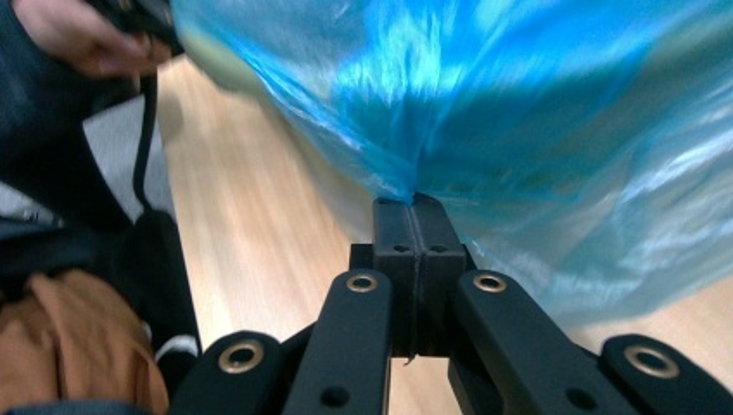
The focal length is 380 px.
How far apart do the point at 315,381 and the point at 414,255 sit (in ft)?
0.120

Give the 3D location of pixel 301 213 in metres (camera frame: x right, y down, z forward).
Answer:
(-0.054, 0.006, 0.319)

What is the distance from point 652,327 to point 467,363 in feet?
0.704

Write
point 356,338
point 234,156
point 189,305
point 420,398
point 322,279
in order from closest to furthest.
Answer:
point 356,338 → point 420,398 → point 322,279 → point 189,305 → point 234,156

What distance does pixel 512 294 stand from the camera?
68 millimetres

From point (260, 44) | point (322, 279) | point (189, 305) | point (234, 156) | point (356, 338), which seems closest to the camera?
point (356, 338)

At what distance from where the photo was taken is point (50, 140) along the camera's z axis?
0.390 meters

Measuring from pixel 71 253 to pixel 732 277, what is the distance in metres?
0.513

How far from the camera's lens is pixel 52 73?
11.00 inches

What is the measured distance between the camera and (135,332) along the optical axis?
0.298m

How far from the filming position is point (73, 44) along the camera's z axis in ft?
0.833

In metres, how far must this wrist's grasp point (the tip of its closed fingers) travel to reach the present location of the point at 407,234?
0.023

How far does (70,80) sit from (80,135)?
164 mm

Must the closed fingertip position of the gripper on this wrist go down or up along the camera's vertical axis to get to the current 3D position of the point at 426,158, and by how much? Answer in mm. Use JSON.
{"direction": "up", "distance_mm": 22}

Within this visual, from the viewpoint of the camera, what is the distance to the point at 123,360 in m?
0.279

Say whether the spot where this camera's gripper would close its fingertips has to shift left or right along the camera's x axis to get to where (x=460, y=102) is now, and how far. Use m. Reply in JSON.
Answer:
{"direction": "right", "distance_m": 0.022}

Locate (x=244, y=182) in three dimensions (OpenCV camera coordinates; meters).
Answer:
(-0.114, -0.023, 0.354)

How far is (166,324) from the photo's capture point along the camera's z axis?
312 millimetres

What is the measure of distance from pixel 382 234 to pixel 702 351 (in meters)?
0.233

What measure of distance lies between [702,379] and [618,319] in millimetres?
204

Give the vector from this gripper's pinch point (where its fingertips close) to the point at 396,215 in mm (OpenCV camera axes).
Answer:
(-1, -4, -13)

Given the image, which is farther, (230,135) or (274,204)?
(230,135)

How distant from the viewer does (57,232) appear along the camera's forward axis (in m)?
0.356

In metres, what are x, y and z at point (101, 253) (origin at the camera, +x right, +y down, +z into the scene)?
(-0.242, 0.042, 0.341)

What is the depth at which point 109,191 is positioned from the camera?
477 millimetres

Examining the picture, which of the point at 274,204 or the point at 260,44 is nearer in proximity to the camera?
the point at 260,44

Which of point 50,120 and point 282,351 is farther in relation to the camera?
point 50,120
